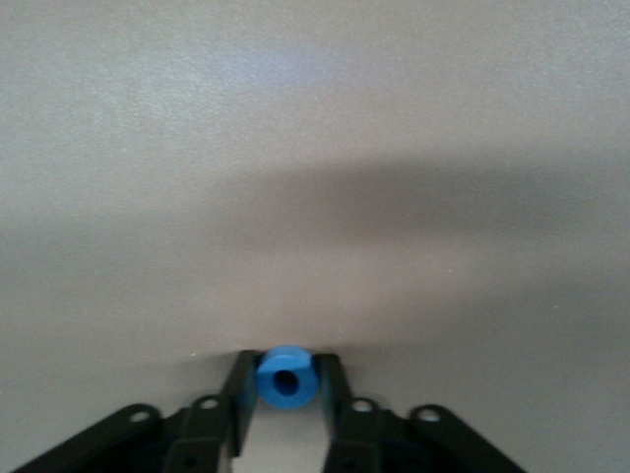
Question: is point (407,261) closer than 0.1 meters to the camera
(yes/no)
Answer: No

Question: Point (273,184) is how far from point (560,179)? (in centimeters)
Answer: They're about 10.3 centimeters apart.

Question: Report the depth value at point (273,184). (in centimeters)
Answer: Maybe 13.9 centimeters.

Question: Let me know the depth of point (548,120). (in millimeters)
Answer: I'd say 130 millimeters.

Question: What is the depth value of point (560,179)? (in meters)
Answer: Maybe 0.134 meters.

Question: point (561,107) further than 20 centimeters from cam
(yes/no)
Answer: No

